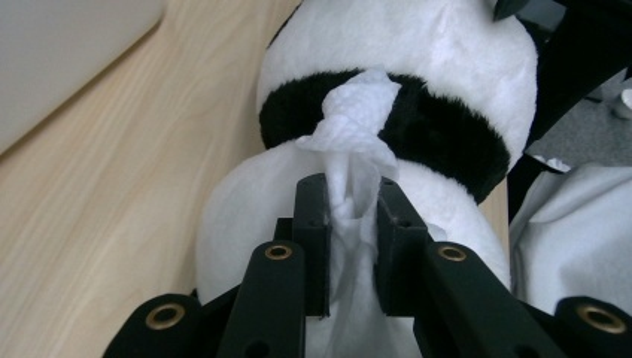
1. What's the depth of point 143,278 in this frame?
196 mm.
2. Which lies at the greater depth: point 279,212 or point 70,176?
Point 70,176.
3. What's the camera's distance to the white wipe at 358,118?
104 mm.
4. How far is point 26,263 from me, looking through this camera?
191 mm.
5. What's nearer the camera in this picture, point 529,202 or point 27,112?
Point 27,112.
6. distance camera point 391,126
119 mm.
